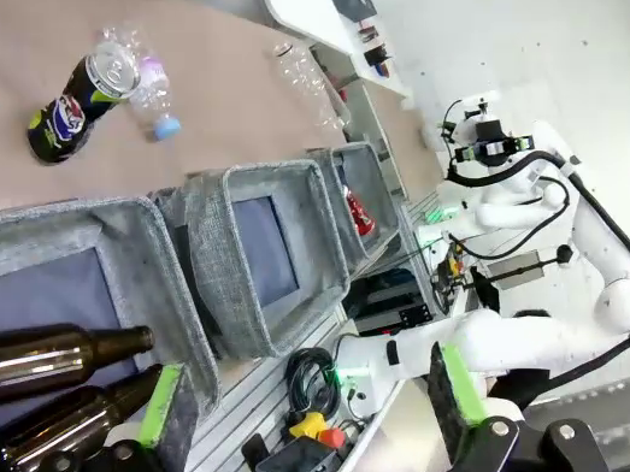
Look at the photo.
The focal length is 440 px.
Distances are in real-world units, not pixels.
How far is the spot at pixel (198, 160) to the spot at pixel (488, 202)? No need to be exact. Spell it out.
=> One hundred sixty-two centimetres
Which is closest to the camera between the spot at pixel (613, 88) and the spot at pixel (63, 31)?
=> The spot at pixel (63, 31)
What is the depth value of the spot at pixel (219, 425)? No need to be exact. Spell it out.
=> Sixty-five centimetres
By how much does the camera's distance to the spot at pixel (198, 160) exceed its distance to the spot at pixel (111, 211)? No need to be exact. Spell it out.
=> Twenty-one centimetres
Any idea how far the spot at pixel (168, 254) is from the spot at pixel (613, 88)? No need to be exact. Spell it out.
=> Three hundred fifty-two centimetres
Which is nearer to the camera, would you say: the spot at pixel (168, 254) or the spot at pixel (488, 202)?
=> The spot at pixel (168, 254)
